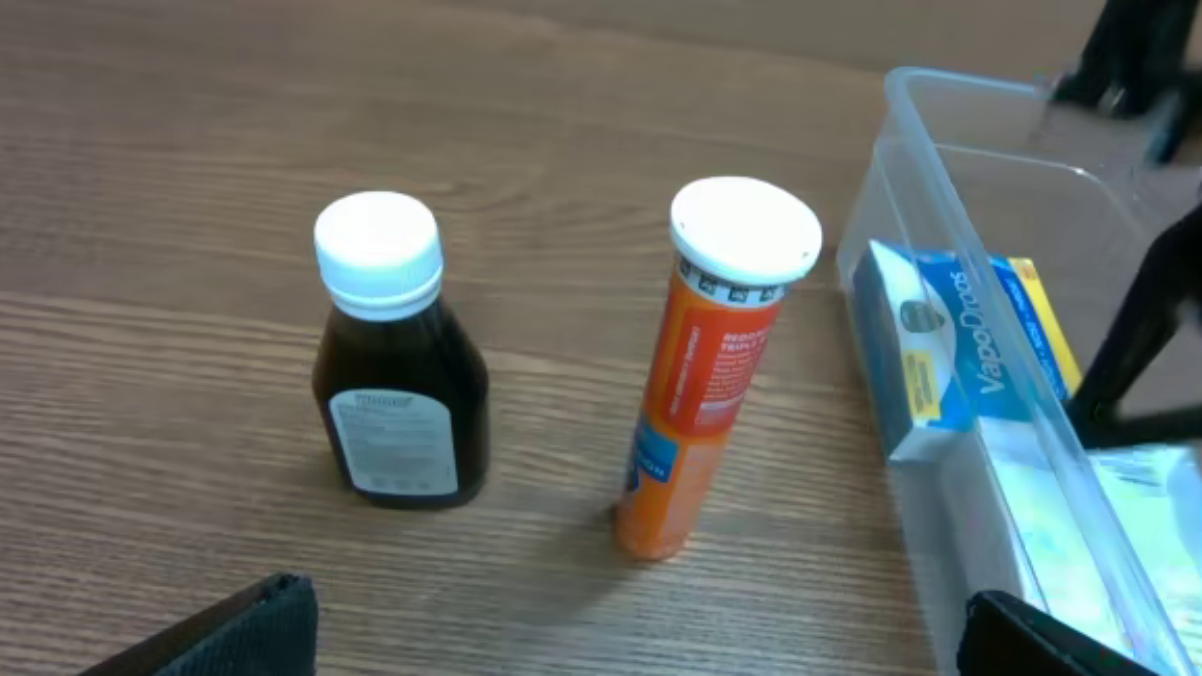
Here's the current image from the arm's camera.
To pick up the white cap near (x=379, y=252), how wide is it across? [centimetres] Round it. Probably around 3 cm.
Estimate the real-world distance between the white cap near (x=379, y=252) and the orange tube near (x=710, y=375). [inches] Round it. Just about 3 in.
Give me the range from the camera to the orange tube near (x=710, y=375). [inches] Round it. About 7 in.
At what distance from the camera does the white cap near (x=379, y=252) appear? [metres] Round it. Its depth is about 0.16 m.
